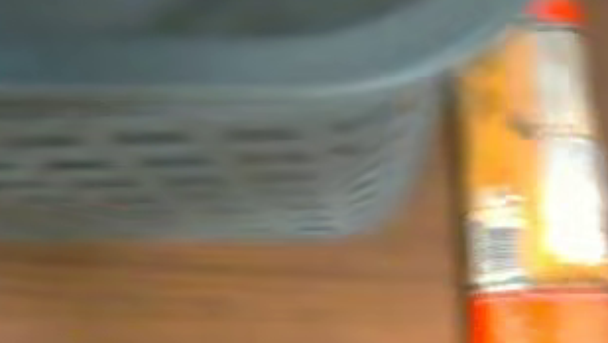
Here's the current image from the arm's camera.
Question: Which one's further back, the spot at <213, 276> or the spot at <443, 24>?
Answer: spot at <213, 276>

